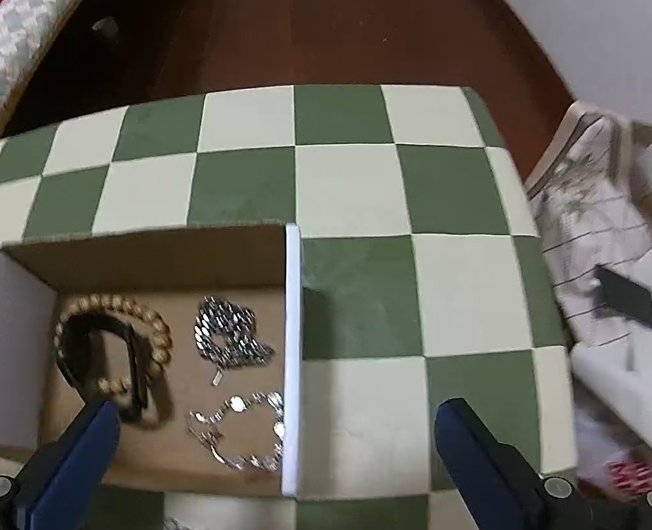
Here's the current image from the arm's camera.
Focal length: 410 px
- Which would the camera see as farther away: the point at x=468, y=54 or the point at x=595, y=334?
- the point at x=468, y=54
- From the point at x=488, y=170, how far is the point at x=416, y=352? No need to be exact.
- roughly 16 cm
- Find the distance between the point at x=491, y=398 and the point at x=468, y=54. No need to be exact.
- roughly 116 cm
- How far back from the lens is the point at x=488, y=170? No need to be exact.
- roughly 30 cm
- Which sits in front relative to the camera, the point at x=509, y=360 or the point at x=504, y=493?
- the point at x=504, y=493
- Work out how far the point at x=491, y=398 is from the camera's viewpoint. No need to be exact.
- roughly 23 cm
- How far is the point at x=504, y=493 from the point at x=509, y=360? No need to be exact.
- roughly 18 cm
